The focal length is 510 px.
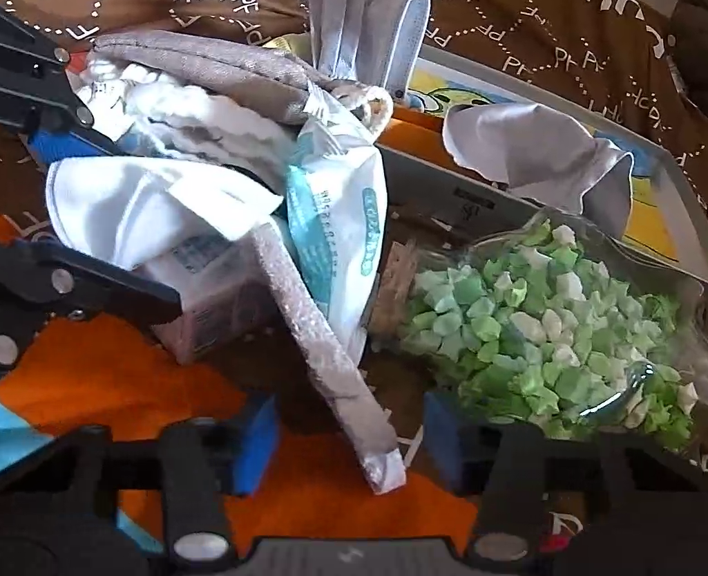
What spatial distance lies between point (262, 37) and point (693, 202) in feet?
1.385

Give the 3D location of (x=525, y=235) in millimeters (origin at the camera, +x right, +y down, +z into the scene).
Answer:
(86, -26, 246)

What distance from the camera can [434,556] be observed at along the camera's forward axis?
5.4cm

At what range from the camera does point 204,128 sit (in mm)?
194

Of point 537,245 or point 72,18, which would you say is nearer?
point 537,245

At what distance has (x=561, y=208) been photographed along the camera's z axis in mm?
272

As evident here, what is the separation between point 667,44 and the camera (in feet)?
2.282

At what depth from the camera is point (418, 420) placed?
0.694ft

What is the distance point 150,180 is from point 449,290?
131mm

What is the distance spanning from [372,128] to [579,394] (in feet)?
0.485

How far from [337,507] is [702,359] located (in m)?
0.169

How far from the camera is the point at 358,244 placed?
0.185 metres

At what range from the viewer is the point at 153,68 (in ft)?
0.704

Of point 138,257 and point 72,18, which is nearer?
point 138,257

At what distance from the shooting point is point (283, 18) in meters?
0.491

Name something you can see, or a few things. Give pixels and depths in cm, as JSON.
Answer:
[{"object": "shallow grey tray", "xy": [684, 223], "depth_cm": 36.3}, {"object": "hanging white cloth", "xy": [125, 202], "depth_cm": 16.6}]

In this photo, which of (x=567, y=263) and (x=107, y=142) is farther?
(x=567, y=263)

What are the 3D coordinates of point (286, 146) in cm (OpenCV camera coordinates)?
(-2.8, -5.9, 20.7)
